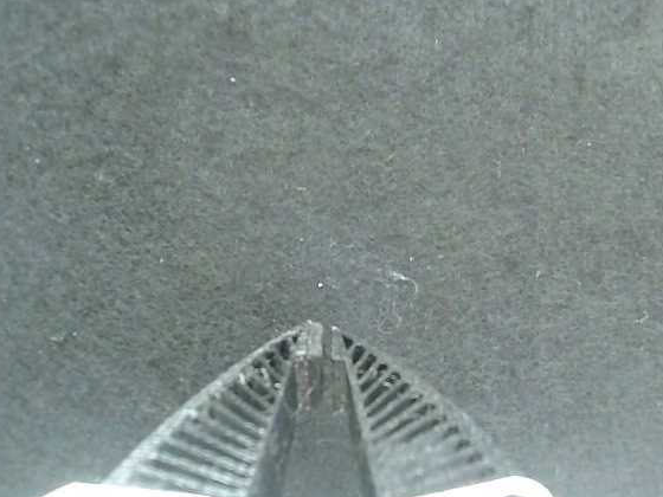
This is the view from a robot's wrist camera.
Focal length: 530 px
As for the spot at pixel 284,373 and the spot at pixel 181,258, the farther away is the spot at pixel 181,258.
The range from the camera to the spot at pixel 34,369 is 13.9 cm.
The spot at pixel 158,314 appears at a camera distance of 13.9 cm.
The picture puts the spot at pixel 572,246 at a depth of 13.7 cm.
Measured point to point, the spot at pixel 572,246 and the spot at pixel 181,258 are 10.2 cm apart.
